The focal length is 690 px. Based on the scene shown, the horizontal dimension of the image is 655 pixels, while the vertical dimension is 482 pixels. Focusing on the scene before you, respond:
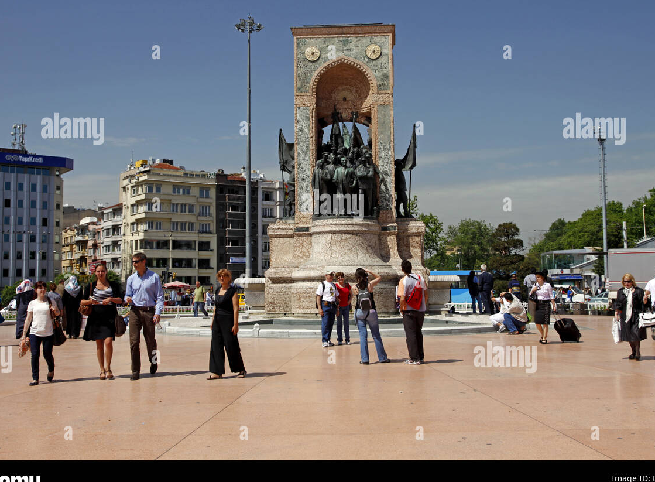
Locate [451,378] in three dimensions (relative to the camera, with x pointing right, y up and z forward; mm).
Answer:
(1778, -1971, 9958)

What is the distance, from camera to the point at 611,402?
7789mm

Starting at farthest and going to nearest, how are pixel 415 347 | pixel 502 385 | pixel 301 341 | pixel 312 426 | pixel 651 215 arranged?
pixel 651 215
pixel 301 341
pixel 415 347
pixel 502 385
pixel 312 426

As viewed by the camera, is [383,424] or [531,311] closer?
[383,424]

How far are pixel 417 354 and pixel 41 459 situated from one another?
23.7 ft

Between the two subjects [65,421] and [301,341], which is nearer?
[65,421]

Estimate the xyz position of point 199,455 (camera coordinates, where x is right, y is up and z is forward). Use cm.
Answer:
(-103, -174, 562)

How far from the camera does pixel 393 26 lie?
25091mm

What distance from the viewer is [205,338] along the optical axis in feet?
59.2

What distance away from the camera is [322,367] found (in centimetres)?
1143

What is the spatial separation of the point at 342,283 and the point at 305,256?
9.08 metres

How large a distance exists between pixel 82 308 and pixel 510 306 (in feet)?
38.3

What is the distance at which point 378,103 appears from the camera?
25.1 meters

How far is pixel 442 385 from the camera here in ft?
30.5

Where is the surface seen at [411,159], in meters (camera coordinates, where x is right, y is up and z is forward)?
(3.08, 2.99, 25.33)

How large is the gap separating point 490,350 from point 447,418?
6894mm

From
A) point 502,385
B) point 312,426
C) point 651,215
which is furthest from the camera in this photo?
point 651,215

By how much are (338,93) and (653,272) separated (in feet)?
61.3

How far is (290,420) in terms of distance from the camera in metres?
7.02

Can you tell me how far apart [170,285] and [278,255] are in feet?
139

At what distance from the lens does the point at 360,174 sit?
2342 cm

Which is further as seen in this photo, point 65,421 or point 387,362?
point 387,362

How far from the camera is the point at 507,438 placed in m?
6.07
